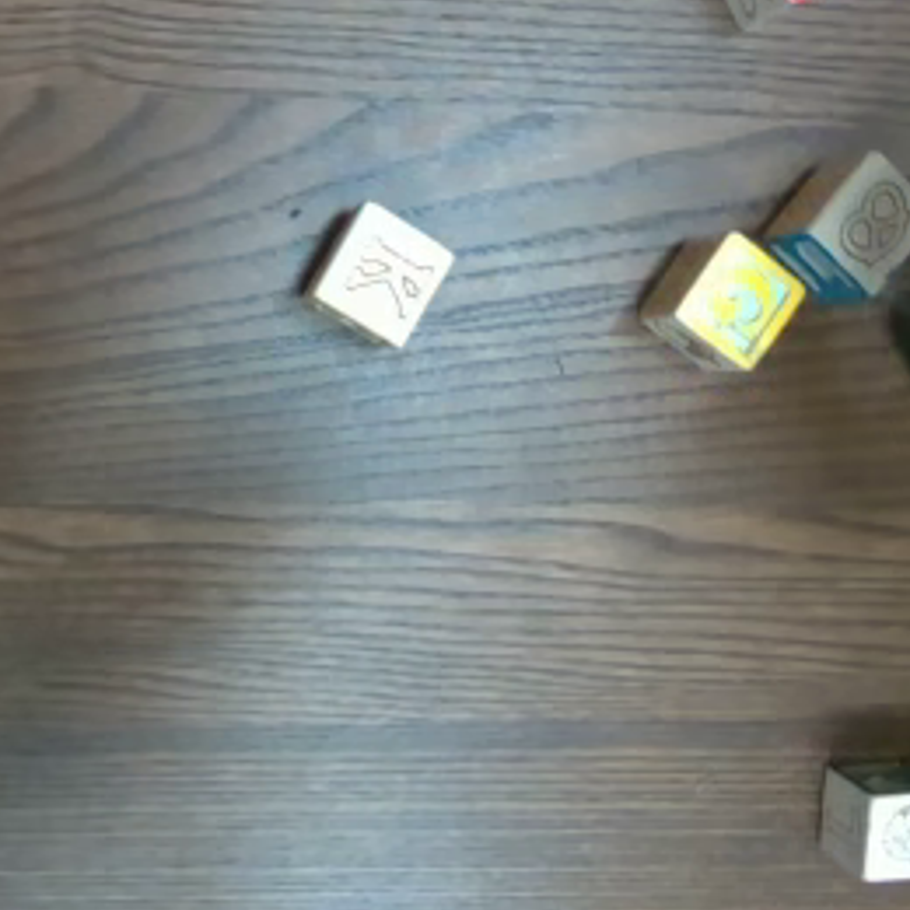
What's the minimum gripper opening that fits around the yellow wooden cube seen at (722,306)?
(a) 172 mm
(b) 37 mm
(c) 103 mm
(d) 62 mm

(b)

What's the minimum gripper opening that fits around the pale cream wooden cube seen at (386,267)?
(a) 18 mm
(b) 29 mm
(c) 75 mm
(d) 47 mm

(b)

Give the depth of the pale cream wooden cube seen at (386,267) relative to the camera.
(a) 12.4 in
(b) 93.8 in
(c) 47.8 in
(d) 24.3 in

(a)

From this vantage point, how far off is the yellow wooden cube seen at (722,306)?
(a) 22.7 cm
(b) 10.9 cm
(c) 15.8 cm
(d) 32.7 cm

(d)

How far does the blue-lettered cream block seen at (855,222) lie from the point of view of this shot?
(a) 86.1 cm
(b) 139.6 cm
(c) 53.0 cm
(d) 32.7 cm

(d)

